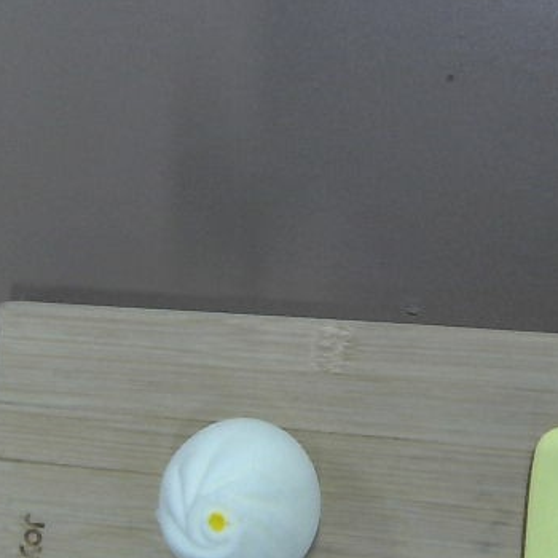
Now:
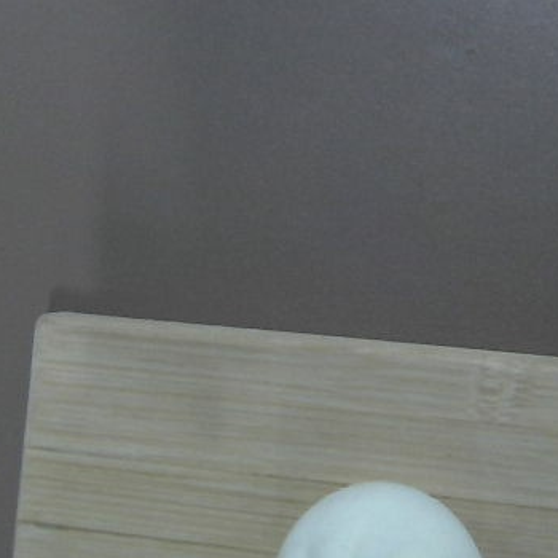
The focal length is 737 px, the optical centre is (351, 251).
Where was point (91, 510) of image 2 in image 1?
[39, 448]
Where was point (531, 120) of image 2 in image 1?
[364, 140]
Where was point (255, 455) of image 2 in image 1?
[156, 402]
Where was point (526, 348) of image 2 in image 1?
[364, 317]
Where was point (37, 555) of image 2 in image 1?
[1, 482]
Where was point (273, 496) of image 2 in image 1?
[169, 433]
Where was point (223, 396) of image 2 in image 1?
[132, 359]
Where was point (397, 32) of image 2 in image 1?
[261, 77]
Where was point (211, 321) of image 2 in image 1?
[129, 304]
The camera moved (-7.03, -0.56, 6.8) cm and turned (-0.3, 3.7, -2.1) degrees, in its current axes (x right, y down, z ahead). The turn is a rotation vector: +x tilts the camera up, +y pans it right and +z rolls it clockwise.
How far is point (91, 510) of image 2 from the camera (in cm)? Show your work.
Match in image 1: (39, 448)
Lens distortion: small
Without the rotation = (39, 448) rotated by (0.3, -3.7, 2.1) degrees = (-26, 437)
Shift in x = -26 - 91 = -117 px
Pixels from centre = -26 - 351 = -377 px
Depth = (focal length * move right - pixels from centre * move ahead) / shift = (737 * (-7.03) - (-377) * 6.8) / (-117) = (-5181.11 - (-2563.6)) / (-117) = -2617.51 / (-117) = 22.4 cm
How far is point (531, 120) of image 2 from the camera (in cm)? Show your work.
Match in image 1: (364, 140)
Lens distortion: small
Without the rotation = (364, 140) rotated by (0.3, -3.7, 2.1) degrees = (321, 136)
Shift in x = 321 - 531 = -210 px
Pixels from centre = 321 - 351 = -30 px
Depth = (focal length * move right - pixels from centre * move ahead) / shift = (737 * (-7.03) - (-30) * 6.8) / (-210) = (-5181.11 - (-204)) / (-210) = -4977.11 / (-210) = 23.7 cm
